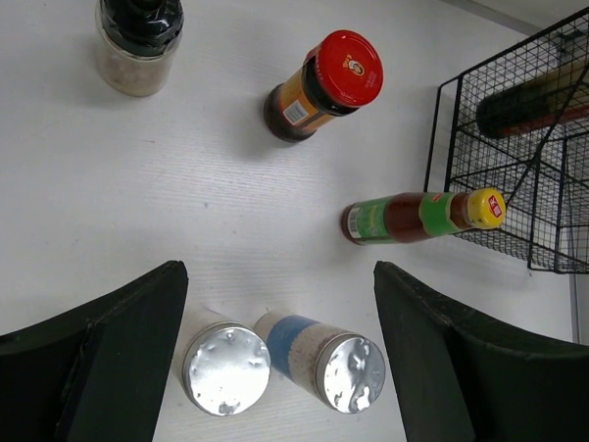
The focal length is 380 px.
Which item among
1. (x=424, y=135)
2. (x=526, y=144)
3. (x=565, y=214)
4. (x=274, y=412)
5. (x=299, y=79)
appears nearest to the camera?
(x=299, y=79)

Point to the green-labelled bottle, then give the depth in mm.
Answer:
(419, 215), 351 mm

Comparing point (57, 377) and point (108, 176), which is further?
point (108, 176)

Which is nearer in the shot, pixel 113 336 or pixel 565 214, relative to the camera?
pixel 113 336

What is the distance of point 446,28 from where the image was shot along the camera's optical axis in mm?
577

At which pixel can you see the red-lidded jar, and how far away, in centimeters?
(323,82), 31.6 centimeters

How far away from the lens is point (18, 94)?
330 millimetres

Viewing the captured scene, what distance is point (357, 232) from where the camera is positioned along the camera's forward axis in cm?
43.5

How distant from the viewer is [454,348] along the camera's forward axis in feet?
0.25

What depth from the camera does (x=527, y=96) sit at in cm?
47.4

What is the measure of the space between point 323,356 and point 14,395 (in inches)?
9.74

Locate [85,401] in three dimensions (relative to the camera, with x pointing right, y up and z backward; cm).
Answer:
(-4.2, -3.6, -7.6)

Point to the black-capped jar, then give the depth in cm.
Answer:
(138, 35), 27.8 cm

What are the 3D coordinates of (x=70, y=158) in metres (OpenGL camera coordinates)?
(-0.202, 0.056, -0.344)

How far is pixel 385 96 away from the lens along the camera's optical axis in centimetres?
51.2

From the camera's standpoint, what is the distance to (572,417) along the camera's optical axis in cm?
4.8

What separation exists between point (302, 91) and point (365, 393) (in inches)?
10.18

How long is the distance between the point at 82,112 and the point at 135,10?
0.420 ft

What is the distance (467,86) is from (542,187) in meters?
0.23

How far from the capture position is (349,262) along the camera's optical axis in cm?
46.5

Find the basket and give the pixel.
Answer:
(444,133)
